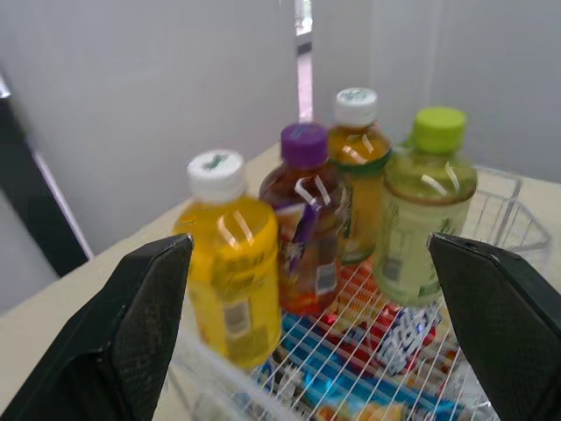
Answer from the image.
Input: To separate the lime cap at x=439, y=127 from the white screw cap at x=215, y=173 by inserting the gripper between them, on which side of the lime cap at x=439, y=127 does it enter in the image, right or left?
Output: left
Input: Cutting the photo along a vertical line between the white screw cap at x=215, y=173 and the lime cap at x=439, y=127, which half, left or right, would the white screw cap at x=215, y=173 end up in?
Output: left
